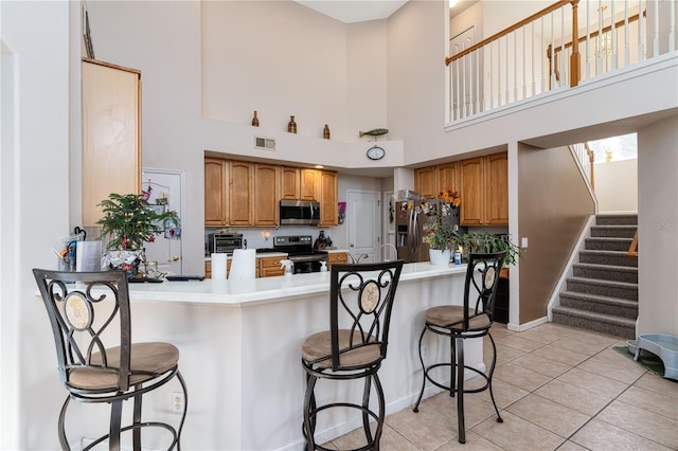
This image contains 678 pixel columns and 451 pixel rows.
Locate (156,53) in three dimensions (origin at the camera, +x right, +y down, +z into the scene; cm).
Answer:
(-236, -222, 413)

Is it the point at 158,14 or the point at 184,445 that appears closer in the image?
the point at 184,445

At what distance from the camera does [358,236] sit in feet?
21.3

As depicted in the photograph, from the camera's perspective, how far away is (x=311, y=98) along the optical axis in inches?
231

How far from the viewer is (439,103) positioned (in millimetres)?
4961

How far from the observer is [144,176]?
158 inches

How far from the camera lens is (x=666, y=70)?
284 cm

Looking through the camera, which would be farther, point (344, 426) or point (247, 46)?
point (247, 46)

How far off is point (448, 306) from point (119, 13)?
198 inches

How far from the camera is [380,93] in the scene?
6078mm

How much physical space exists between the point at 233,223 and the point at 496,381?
387 cm

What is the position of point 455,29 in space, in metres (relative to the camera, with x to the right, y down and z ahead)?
(2.13, -3.61, 5.89)

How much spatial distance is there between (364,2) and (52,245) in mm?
5897

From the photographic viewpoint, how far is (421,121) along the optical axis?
5.28 m

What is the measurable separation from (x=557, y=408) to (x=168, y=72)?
5.41m

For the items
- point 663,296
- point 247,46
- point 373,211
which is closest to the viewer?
point 663,296

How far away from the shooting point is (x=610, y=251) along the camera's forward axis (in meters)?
4.74

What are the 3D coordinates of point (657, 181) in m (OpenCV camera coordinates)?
(3.21, -0.44, 3.22)

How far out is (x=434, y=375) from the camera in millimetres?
2551

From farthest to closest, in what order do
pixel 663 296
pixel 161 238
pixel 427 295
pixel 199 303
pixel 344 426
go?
1. pixel 161 238
2. pixel 663 296
3. pixel 427 295
4. pixel 344 426
5. pixel 199 303

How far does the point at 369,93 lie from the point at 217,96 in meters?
2.77

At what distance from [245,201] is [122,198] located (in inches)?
128
